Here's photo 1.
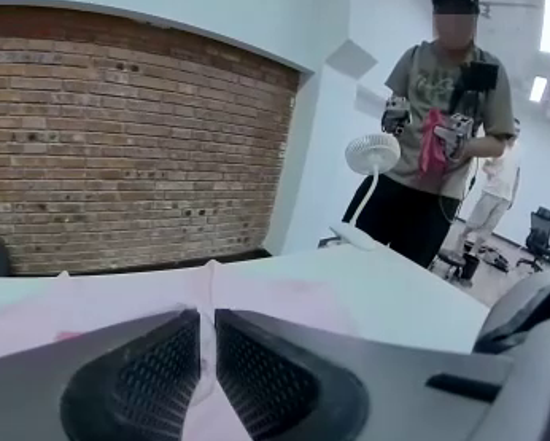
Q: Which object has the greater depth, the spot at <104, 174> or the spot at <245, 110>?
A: The spot at <245, 110> is more distant.
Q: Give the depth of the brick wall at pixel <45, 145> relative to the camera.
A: Estimated at 701mm.
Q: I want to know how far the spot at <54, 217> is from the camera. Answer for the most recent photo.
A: 844mm.
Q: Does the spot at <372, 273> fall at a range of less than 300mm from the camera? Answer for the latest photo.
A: No
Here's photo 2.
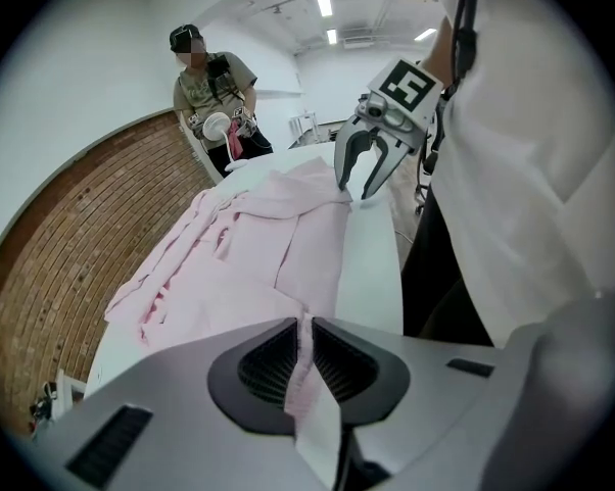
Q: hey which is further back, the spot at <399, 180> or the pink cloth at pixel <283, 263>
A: I think the spot at <399, 180>.
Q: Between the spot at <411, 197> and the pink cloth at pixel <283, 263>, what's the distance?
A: Just about 1681mm.
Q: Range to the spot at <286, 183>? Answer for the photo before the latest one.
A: About 1708mm.
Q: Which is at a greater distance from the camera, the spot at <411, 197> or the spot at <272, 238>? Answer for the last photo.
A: I think the spot at <411, 197>.
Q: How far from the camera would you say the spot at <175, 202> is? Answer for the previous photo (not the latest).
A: Its depth is about 1278mm.
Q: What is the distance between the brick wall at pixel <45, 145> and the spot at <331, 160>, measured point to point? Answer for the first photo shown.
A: That's roughly 1742mm.
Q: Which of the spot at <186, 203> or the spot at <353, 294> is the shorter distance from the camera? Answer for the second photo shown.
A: the spot at <353, 294>
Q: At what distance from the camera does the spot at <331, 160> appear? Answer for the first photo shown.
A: Roughly 1736mm from the viewpoint.
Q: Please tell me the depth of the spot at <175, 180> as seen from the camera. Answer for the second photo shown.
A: It's about 1089mm away.
